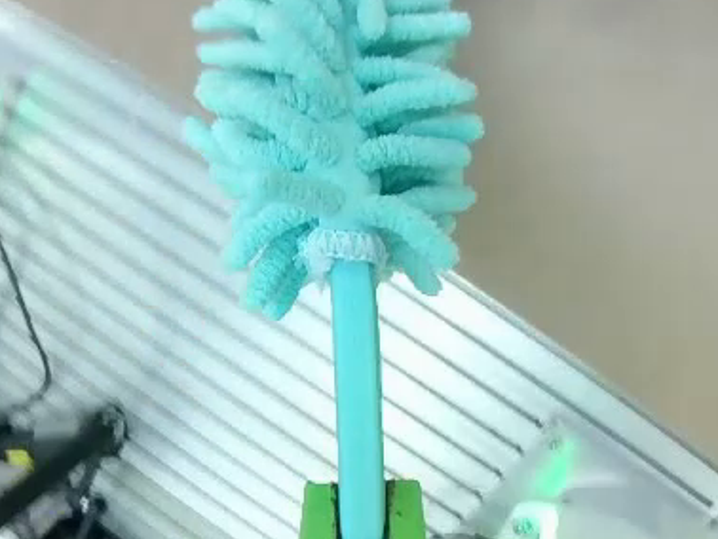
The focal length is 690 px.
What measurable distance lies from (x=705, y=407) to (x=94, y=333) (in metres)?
0.54

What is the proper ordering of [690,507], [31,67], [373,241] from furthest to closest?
[31,67], [690,507], [373,241]

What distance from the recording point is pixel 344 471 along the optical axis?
127 millimetres

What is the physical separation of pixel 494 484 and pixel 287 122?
50.1 cm

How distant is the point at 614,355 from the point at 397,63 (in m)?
0.29

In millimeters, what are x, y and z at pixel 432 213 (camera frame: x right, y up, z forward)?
(16, 12, 146)

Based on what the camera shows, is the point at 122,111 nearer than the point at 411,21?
No

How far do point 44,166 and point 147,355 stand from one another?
20.7cm

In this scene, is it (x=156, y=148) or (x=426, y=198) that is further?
(x=156, y=148)

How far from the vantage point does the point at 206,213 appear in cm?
57.4

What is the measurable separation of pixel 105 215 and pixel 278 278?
0.50 m

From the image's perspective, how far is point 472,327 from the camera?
1.788ft

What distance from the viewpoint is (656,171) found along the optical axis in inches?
13.85

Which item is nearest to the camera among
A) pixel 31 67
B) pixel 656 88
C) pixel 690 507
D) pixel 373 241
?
pixel 373 241

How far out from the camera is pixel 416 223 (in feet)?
0.46

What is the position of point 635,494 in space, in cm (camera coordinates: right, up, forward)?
(23.8, -18.7, 53.2)

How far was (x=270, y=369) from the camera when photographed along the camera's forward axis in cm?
59.5

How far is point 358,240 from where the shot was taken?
135 mm

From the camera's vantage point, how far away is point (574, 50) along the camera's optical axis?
1.138 ft

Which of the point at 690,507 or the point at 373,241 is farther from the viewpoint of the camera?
the point at 690,507

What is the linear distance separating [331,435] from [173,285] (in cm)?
19.4

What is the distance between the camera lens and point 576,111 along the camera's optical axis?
1.164 ft

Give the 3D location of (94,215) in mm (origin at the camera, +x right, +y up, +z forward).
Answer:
(-243, 52, 601)
